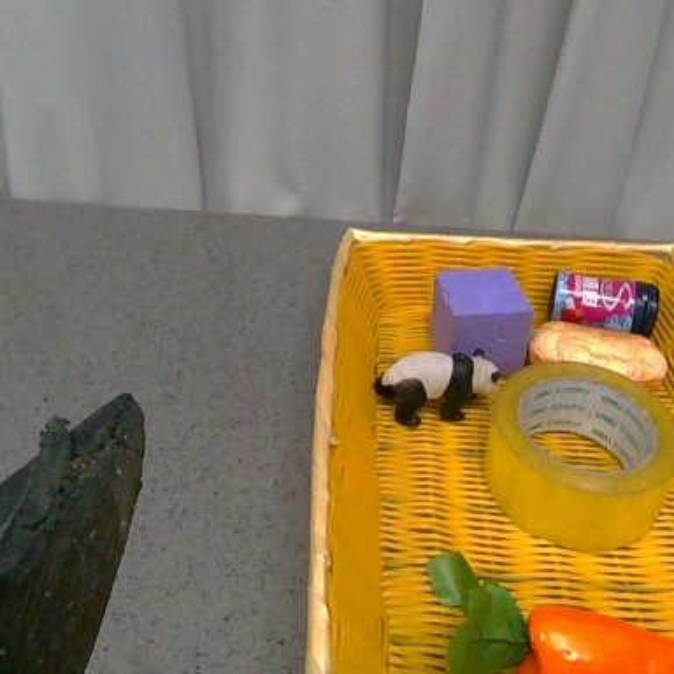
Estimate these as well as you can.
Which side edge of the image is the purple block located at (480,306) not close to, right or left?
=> left
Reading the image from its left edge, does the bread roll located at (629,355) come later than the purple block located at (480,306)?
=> yes
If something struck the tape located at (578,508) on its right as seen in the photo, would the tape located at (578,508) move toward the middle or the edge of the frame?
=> the middle
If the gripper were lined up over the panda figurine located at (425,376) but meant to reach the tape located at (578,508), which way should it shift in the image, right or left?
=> right
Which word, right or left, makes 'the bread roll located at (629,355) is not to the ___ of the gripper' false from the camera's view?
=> right
